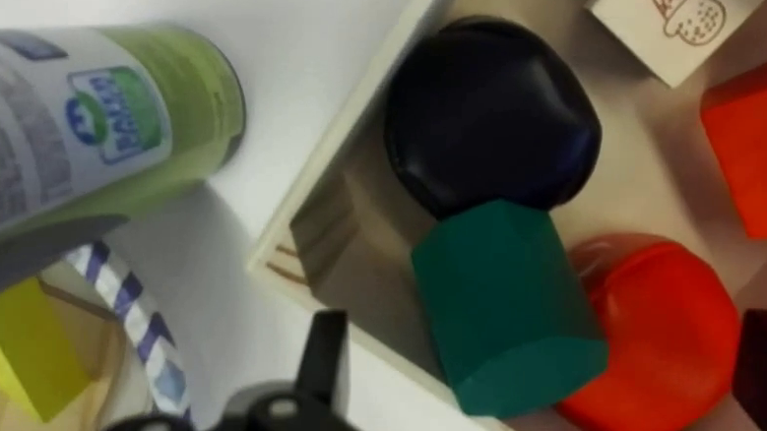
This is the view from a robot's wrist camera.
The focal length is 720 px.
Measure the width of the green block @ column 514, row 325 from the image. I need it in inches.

1.4 in

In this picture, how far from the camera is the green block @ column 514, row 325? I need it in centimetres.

15.3 cm

